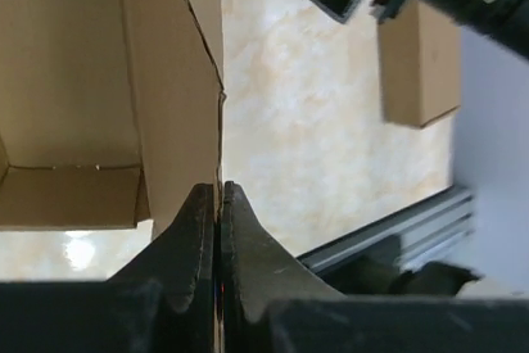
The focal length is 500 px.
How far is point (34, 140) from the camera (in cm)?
31.5
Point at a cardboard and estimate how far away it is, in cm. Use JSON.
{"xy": [419, 43], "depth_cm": 56.8}
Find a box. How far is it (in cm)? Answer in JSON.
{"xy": [53, 4], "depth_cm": 26.5}
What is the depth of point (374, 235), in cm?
64.8
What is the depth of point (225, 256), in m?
0.09
